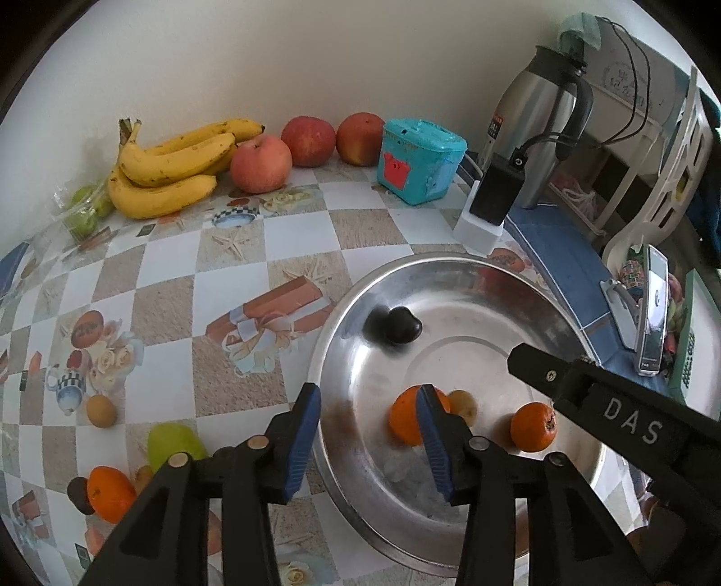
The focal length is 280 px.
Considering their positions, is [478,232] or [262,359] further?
[478,232]

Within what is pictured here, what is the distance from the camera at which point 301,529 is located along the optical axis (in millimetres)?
127

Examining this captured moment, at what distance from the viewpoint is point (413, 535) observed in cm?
12.0

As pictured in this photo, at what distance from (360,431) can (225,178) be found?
0.342 metres

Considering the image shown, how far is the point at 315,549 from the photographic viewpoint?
121 mm

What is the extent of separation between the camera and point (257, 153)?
9.55 inches

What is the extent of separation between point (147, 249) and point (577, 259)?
550 mm

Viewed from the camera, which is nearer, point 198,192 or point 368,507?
point 368,507

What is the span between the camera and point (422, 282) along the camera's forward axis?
215 millimetres

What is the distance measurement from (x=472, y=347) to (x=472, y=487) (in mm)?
161

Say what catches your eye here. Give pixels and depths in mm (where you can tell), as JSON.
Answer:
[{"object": "brown fruit", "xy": [100, 410]}, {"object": "orange", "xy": [406, 422], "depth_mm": 154}, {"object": "checked cloth", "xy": [235, 253], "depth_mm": 228}, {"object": "dark fruit", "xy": [401, 327], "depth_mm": 191}, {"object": "steel bowl", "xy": [343, 316], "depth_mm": 173}]

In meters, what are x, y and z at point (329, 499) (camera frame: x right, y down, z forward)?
(-0.022, 0.110, 0.140)

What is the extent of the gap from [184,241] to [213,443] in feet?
0.641

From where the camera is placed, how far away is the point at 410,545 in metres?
0.109

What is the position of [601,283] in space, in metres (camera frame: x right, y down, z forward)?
(0.348, -0.050, 0.296)

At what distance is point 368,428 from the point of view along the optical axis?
16.7 centimetres

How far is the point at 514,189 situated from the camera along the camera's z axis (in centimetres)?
21.7

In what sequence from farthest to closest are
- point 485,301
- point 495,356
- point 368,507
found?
point 485,301 > point 495,356 > point 368,507
